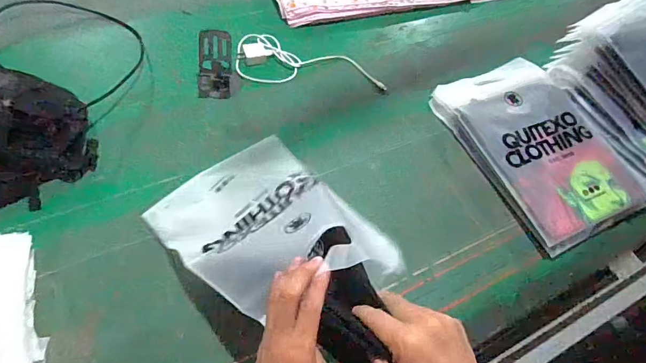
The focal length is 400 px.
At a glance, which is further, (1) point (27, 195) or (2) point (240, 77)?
(2) point (240, 77)

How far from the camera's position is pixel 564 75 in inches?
29.72

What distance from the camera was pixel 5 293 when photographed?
519mm

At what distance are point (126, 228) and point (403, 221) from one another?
0.427 metres

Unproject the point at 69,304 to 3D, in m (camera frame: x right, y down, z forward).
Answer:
(-0.341, 0.165, 0.570)

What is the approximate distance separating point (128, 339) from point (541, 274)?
596 mm

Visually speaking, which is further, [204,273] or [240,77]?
[240,77]

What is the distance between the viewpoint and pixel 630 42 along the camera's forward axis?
65.3 centimetres

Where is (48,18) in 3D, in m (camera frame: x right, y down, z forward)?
(-0.541, -0.323, 0.804)

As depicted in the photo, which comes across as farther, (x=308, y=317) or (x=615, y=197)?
(x=615, y=197)

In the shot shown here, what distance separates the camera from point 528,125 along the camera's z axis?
2.349 ft

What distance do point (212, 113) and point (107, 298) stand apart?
33.8 cm

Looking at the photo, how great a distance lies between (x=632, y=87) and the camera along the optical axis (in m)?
0.669

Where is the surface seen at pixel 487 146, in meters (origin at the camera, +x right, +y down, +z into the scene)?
(0.291, -0.063, 0.693)

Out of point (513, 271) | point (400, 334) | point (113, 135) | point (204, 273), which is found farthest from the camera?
point (113, 135)

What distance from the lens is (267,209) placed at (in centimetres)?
57.7

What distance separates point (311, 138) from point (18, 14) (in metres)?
0.625

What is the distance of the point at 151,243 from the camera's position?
611 millimetres

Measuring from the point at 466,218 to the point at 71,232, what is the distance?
608 millimetres

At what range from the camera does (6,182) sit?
24.74 inches

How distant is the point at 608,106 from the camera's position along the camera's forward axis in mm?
711

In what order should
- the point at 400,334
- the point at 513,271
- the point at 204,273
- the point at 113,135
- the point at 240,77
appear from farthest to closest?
the point at 240,77, the point at 113,135, the point at 513,271, the point at 204,273, the point at 400,334

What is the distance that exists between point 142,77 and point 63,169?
0.225 meters
